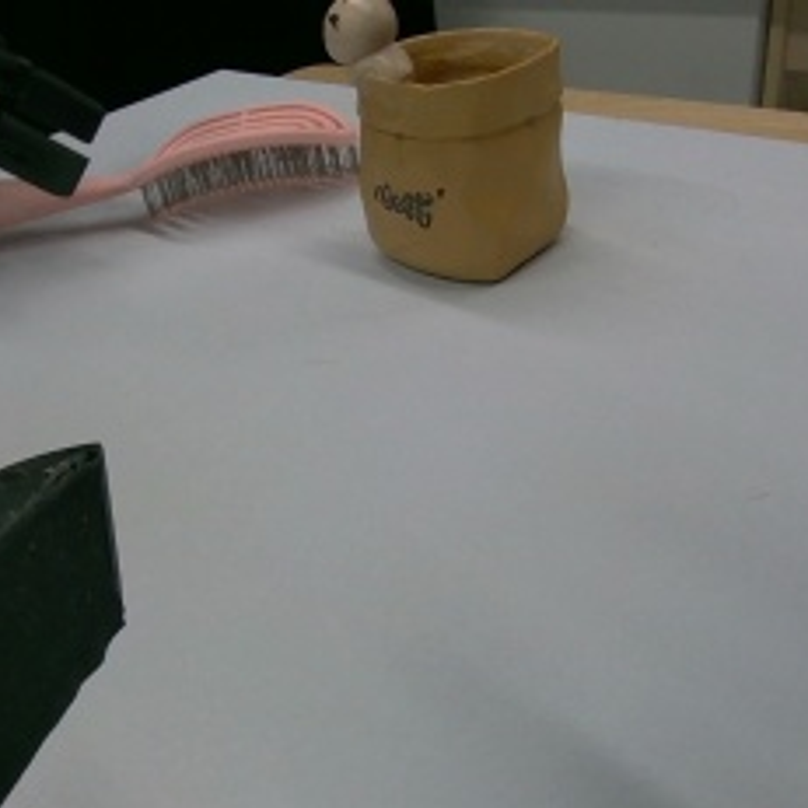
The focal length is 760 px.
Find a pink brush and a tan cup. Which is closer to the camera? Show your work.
Pink brush: pixel (281, 145), depth ≈ 38.7 cm
Tan cup: pixel (463, 166), depth ≈ 26.8 cm
Depths: 26.8 < 38.7
Answer: tan cup
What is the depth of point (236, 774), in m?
0.157
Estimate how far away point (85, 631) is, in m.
0.080
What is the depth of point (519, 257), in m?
0.296
